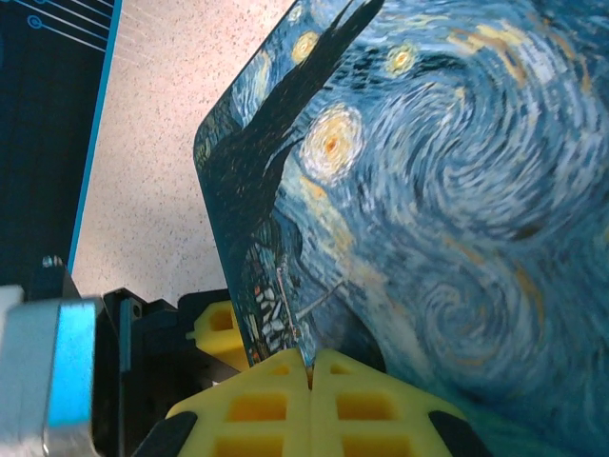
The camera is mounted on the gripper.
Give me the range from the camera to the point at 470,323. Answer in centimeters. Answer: Estimated at 7.8cm.
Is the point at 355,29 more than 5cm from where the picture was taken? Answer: Yes
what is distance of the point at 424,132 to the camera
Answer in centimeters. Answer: Estimated at 8.9cm.
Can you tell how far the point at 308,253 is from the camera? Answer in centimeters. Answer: I'd estimate 11.2cm.
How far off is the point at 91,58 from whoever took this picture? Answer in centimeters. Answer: 60.8cm from the camera.
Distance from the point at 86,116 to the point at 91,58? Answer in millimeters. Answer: Around 95mm.
